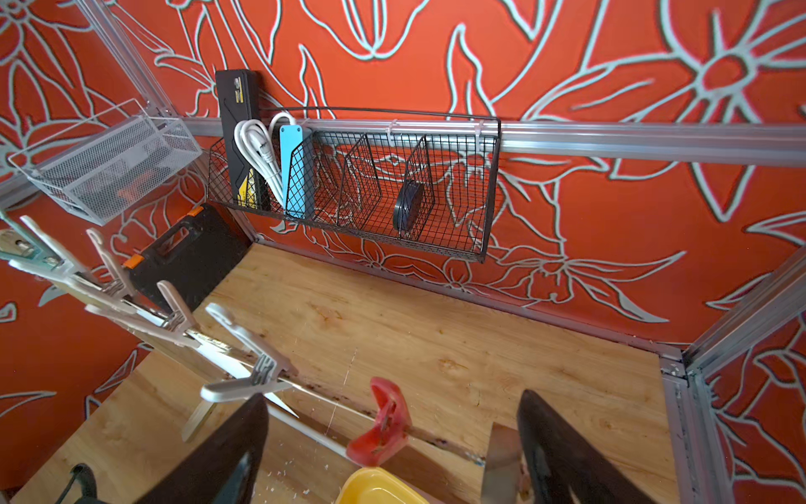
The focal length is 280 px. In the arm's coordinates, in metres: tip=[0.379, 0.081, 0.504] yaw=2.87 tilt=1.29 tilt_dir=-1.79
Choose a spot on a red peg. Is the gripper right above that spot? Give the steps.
Red peg: pixel (383, 425)
Spot straight below the gripper: (410, 442)
Offset right in the picture ~ -0.012 m
Offset up in the picture ~ 0.004 m
Picture right, in the arm's axes = (cos(yaw), sin(yaw)) = (cos(2.87), sin(2.87)) = (-0.963, 0.268)
Picture up, in the arm's axes = (-sin(yaw), cos(yaw)) = (-0.268, -0.963)
Move = offset right * picture right + offset up * picture up = -0.012 * (-0.963, 0.268) + 0.004 * (-0.268, -0.963) = (0.010, -0.007) m
Target = tip + move = (0.379, 0.081) + (0.010, -0.007) = (0.389, 0.074) m
Distance to move = sqrt(0.010**2 + (-0.007)**2) = 0.012 m
Lined up (within 0.02 m)? 0.012 < 0.02, so yes
